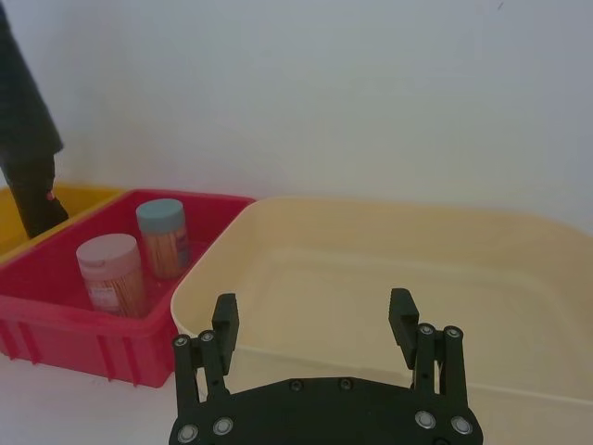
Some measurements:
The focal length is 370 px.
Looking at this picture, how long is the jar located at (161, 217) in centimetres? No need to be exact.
Approx. 9 cm.
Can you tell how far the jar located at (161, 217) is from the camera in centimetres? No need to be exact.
Approx. 38 cm.
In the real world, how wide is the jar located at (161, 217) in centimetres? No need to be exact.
Approx. 5 cm.
